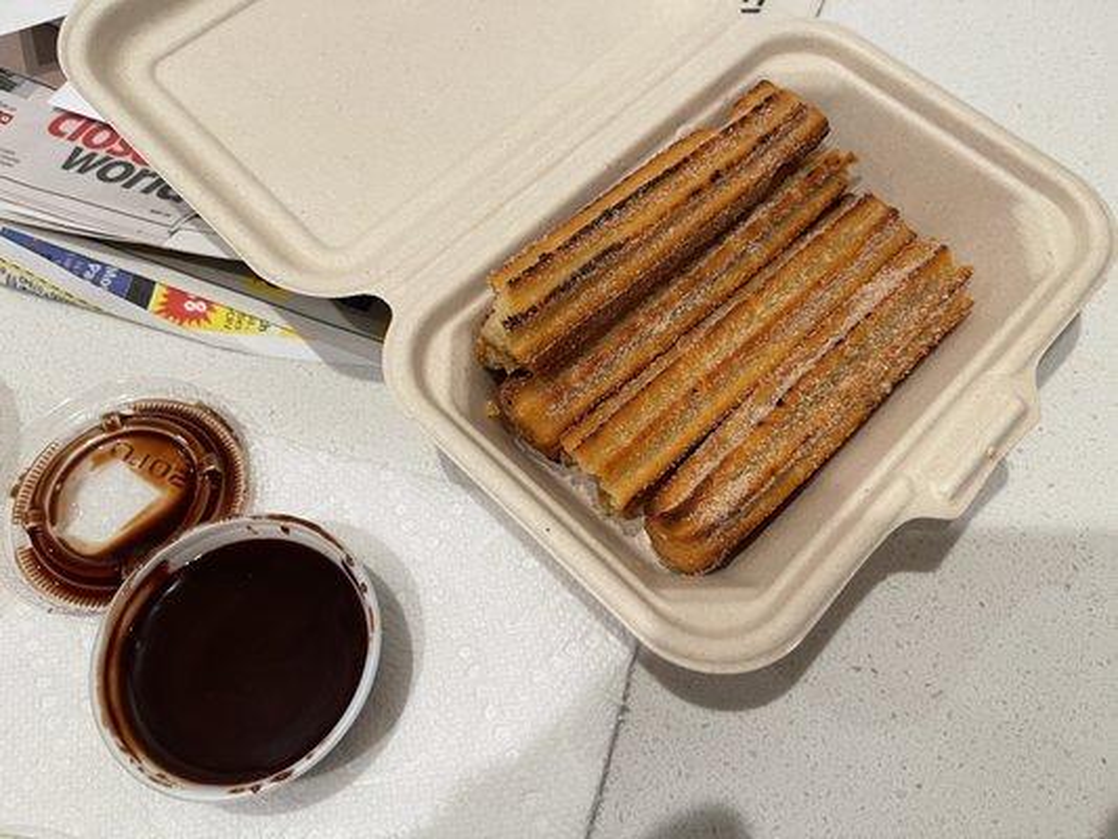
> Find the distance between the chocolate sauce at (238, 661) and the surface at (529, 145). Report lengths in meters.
The direct distance between the chocolate sauce at (238, 661) and the surface at (529, 145) works out to 0.157 meters.
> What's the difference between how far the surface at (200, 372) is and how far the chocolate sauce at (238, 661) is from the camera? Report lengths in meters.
The range offset of the surface at (200, 372) beyond the chocolate sauce at (238, 661) is 0.064 meters.
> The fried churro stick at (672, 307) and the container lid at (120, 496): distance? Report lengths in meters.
Going straight from the fried churro stick at (672, 307) to the container lid at (120, 496) covers 0.162 meters.
